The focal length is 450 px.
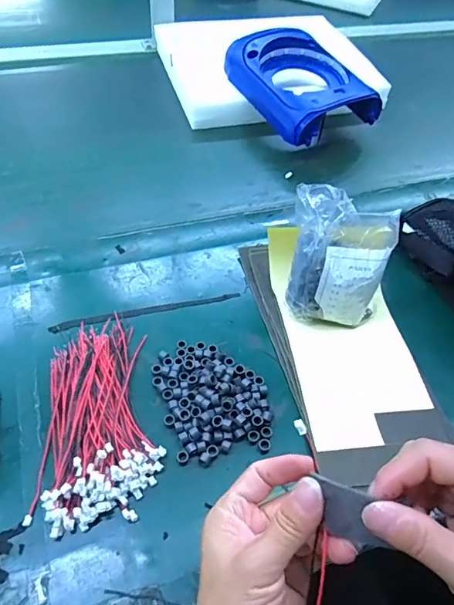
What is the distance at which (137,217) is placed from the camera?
0.574 meters

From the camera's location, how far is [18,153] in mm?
675

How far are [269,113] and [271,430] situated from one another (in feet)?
1.565

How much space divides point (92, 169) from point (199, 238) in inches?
8.55

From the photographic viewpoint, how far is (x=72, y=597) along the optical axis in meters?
0.316

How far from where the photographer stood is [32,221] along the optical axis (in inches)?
22.27

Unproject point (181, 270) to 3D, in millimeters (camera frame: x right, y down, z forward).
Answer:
(-53, -37, 520)

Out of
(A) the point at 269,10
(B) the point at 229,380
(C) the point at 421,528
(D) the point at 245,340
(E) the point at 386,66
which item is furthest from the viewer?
(A) the point at 269,10

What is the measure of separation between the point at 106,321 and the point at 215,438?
0.537ft

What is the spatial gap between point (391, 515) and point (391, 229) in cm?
26.9

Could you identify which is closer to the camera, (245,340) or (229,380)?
(229,380)

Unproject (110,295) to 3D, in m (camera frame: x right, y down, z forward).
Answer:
(-0.125, -0.008, 0.489)

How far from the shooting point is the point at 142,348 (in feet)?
1.472

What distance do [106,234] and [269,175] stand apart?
0.257m

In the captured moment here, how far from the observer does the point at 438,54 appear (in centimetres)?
98.4

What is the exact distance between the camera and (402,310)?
493 millimetres

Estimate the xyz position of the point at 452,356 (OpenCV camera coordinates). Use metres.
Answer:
(0.231, 0.056, 0.466)

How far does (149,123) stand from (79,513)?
0.599m

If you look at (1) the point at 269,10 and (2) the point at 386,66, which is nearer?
(2) the point at 386,66

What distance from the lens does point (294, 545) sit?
24.3 cm

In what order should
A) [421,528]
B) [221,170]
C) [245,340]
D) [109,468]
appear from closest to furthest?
1. [421,528]
2. [109,468]
3. [245,340]
4. [221,170]

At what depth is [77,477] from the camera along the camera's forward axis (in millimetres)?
353
